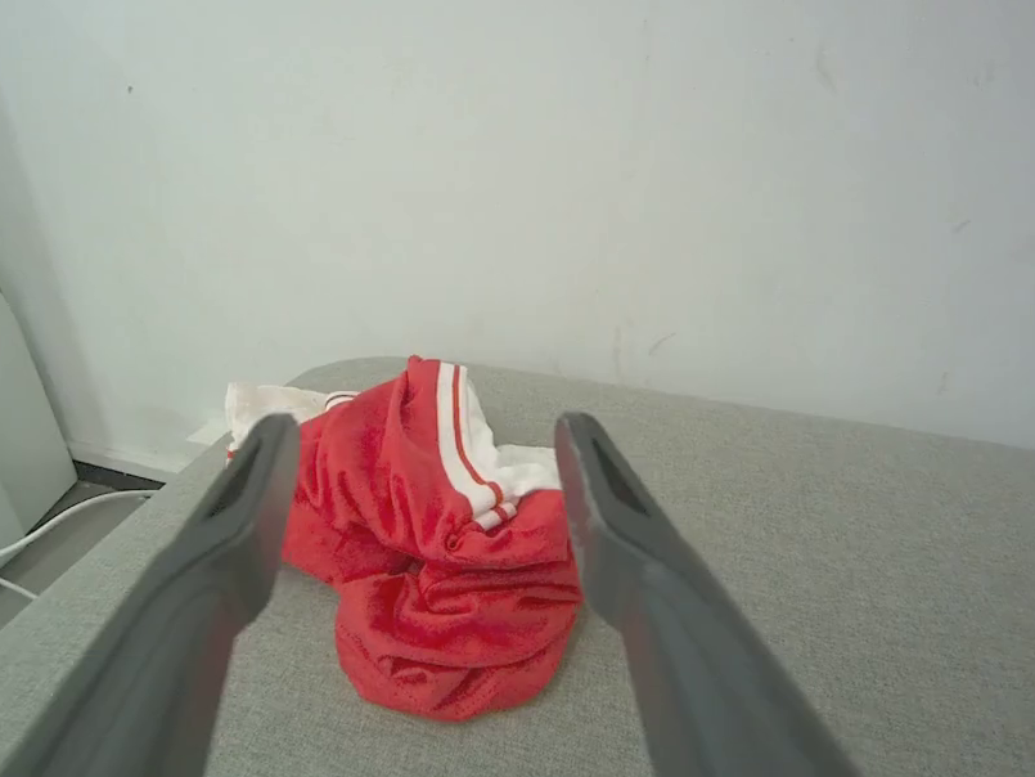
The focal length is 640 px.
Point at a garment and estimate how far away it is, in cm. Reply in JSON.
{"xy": [428, 528], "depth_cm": 26.4}
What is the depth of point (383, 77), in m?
0.549
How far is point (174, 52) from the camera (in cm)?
60.4
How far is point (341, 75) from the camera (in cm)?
56.1
